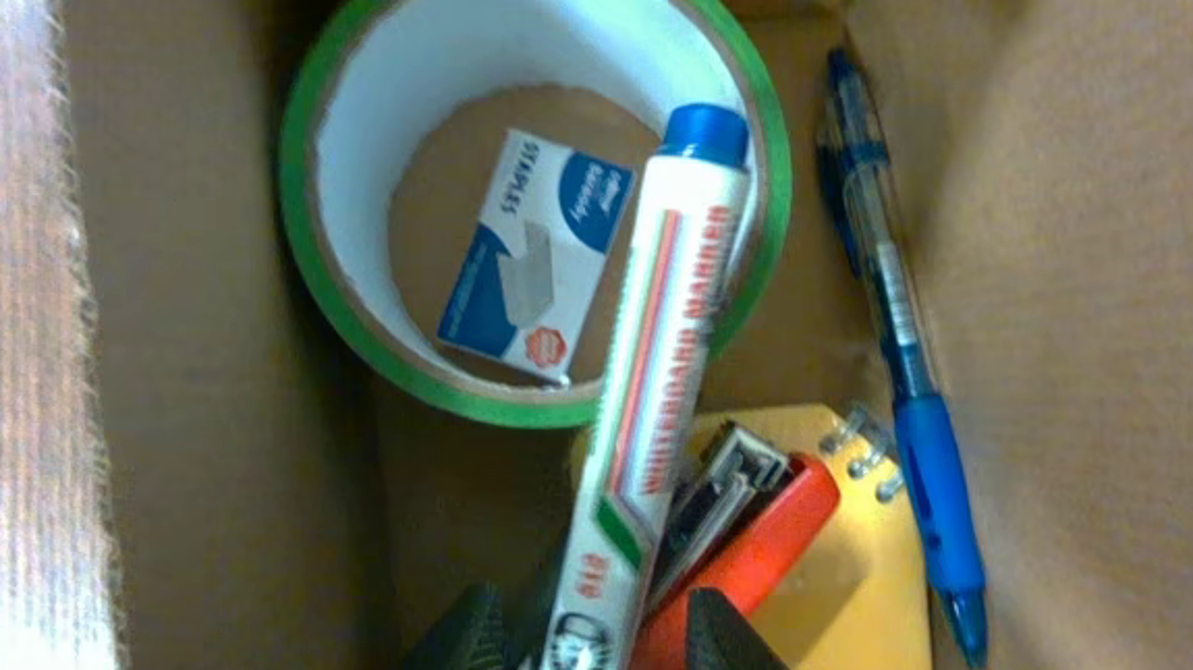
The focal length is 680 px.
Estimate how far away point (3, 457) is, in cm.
15.9
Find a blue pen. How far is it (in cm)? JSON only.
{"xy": [853, 152], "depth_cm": 16.3}
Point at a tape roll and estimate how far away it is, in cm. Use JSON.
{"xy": [409, 57], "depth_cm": 13.1}
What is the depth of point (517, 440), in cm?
16.3
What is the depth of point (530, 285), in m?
0.151
